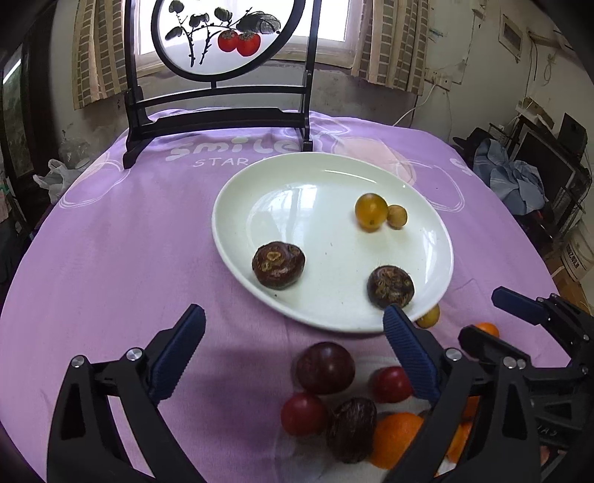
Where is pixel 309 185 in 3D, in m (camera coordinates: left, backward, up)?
(-0.020, -0.290, 0.077)

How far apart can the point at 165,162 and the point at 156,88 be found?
2.649 ft

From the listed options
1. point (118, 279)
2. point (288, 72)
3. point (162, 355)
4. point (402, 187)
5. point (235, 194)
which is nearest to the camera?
point (162, 355)

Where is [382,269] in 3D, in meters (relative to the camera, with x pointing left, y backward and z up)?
(-0.076, -0.185, -0.021)

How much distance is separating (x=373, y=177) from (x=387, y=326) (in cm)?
24.4

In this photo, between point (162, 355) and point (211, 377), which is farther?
point (211, 377)

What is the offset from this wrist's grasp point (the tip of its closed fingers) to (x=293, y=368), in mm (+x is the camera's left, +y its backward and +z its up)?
(0, -21, -56)

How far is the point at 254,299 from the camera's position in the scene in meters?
0.186

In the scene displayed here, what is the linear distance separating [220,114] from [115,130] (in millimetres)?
959

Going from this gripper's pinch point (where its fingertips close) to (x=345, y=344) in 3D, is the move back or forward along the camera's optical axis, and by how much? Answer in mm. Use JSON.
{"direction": "forward", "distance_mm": 35}

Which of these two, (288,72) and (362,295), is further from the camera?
(288,72)

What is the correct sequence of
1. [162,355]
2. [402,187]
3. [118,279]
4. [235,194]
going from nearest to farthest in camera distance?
[162,355], [118,279], [235,194], [402,187]

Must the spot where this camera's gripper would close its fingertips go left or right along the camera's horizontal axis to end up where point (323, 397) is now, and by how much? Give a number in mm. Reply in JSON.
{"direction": "right", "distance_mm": 21}

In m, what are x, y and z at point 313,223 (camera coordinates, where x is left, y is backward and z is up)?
(-0.022, -0.247, 0.023)

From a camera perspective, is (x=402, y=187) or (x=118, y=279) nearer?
(x=118, y=279)

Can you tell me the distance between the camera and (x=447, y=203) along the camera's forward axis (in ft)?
1.018

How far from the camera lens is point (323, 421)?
0.359 ft

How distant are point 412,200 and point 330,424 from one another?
0.884ft

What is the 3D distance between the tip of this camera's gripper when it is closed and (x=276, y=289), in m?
0.050

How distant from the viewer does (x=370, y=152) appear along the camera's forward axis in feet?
1.253

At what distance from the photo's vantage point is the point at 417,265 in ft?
0.708

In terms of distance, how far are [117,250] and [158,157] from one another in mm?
222

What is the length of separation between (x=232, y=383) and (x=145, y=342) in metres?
0.081

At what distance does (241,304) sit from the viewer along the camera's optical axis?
183 millimetres

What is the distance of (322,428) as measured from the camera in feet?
0.357

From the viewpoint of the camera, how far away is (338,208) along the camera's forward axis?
0.882 feet

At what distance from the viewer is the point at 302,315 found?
144 millimetres
